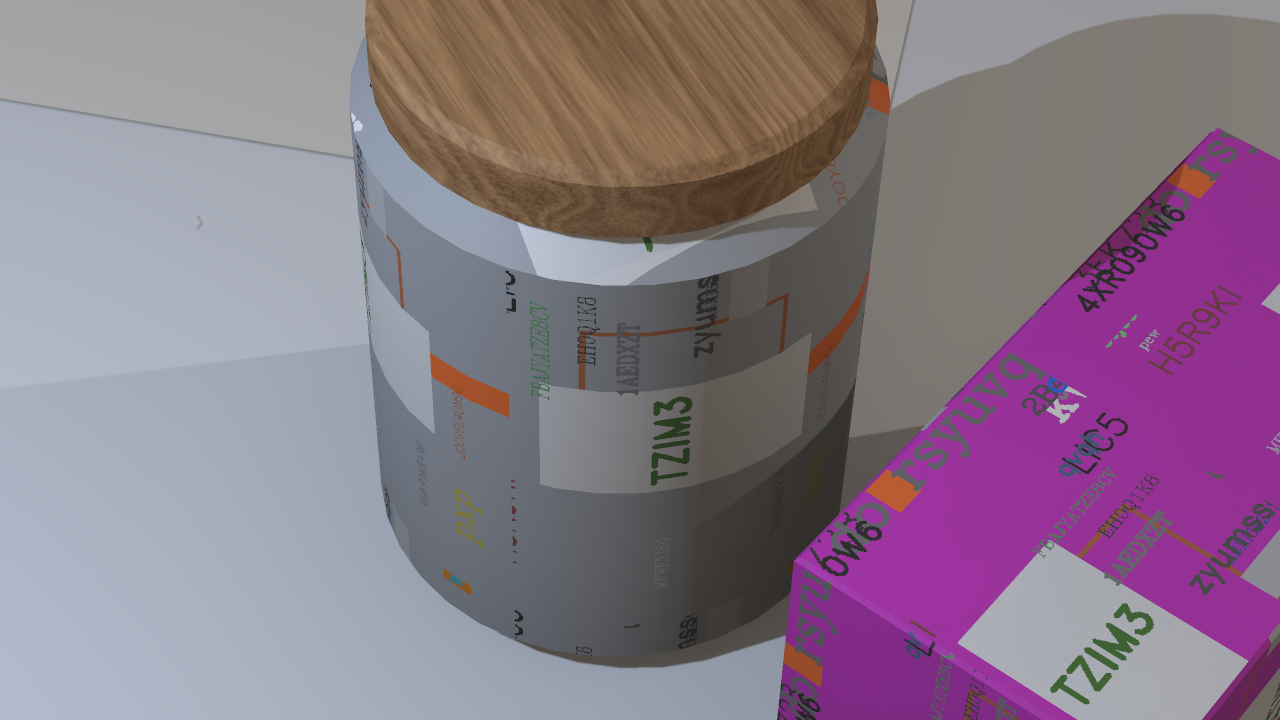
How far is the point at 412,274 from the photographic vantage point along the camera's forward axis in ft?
1.42

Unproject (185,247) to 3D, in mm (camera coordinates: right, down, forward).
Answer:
(-96, -24, 563)

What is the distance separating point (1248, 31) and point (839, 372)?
0.654 ft

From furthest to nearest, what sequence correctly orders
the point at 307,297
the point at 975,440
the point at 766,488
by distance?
the point at 307,297 → the point at 766,488 → the point at 975,440

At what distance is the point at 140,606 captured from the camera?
0.50 meters

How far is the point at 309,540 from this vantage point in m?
0.51

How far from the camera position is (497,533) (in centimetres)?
46.9

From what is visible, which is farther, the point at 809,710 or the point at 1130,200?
the point at 1130,200

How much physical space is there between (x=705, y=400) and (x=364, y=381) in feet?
0.40

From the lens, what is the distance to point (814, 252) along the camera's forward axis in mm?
427

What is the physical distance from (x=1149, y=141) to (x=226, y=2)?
0.21m

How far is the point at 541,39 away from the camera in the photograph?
421mm

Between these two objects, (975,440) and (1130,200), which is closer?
(975,440)

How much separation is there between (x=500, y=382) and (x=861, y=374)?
12.6 centimetres

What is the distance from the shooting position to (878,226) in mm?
571

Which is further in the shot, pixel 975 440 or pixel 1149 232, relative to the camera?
pixel 1149 232

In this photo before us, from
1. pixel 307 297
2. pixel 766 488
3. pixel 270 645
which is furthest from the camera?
pixel 307 297

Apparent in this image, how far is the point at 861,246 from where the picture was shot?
44.4 centimetres

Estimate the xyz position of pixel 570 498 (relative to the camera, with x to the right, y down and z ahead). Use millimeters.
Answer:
(-12, 24, 455)

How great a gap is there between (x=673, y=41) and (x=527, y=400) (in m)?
0.06

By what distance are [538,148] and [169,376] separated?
0.525 feet

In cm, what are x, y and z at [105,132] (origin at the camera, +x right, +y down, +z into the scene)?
(-11.7, -5.0, 58.5)

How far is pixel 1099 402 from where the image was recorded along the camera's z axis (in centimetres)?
44.2
